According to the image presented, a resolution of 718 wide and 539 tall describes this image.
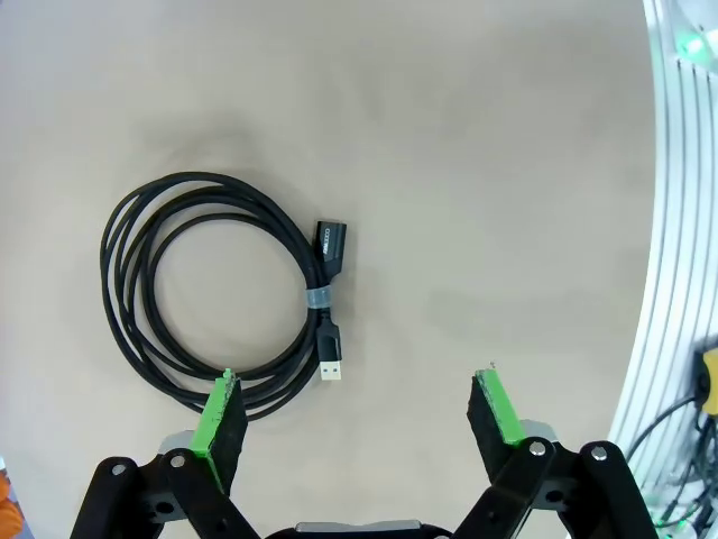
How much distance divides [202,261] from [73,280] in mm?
118

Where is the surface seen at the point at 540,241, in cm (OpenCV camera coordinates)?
(11.8, -2.3, 24.4)

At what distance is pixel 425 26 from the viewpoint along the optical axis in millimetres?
224

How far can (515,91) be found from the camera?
0.751 feet

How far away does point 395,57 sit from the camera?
0.751 ft

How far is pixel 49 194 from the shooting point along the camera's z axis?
0.250 meters

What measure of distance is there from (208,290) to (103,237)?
3.27 inches

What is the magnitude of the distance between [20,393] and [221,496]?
0.356 m

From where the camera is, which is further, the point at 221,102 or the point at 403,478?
the point at 403,478

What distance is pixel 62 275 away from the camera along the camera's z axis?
26.0 centimetres

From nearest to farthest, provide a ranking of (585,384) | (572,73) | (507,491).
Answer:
(507,491) < (572,73) < (585,384)

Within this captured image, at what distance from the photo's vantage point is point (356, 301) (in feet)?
0.833

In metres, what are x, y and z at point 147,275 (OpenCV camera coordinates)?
(-0.144, -0.001, 0.253)

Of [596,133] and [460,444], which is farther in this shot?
[460,444]

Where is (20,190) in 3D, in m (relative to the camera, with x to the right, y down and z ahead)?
(-0.282, -0.073, 0.250)

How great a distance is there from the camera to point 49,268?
0.259 m

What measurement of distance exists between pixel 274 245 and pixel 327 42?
13.5 centimetres

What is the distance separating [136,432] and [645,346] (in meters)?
0.544

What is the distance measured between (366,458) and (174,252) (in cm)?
19.6

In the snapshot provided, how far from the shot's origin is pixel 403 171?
0.240 meters

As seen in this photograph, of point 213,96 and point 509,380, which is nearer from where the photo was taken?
point 213,96

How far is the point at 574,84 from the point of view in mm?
226

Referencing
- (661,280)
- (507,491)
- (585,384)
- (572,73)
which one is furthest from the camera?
(661,280)
